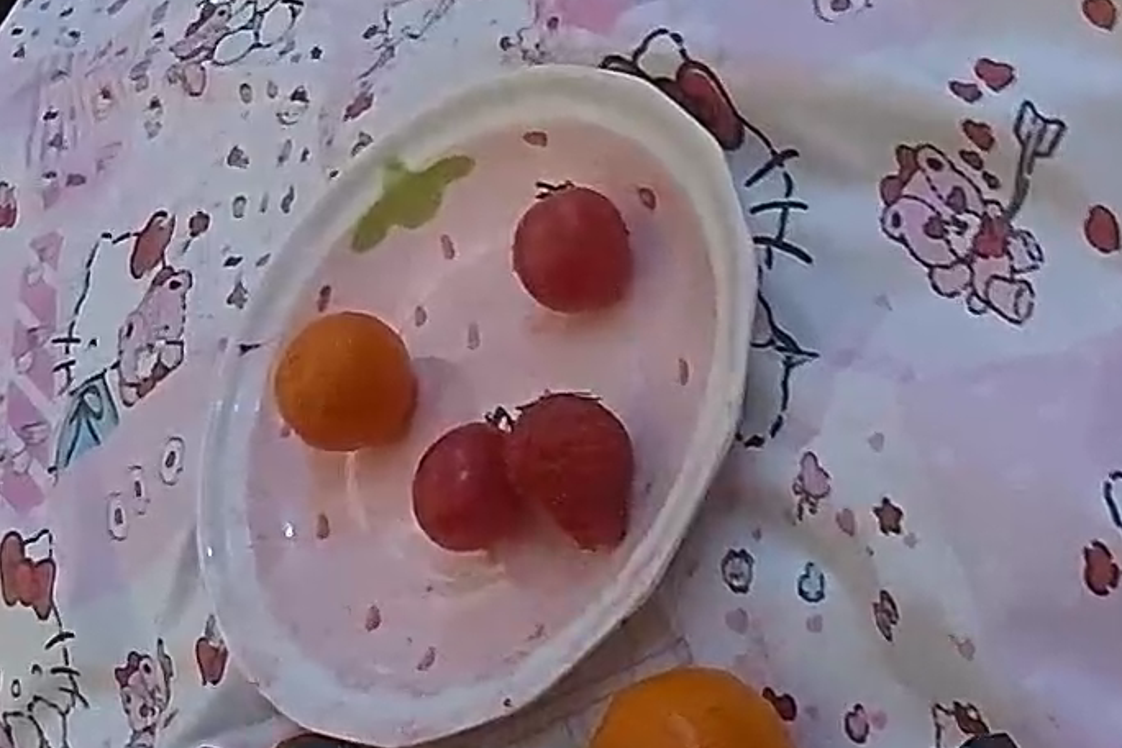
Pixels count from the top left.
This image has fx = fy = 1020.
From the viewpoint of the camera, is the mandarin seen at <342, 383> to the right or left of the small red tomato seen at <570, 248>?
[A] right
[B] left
[B]
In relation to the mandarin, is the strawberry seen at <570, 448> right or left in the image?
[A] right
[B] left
[A]
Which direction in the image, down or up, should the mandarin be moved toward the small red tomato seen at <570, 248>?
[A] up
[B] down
[A]
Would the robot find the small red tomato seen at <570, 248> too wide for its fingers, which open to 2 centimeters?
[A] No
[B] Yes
[B]
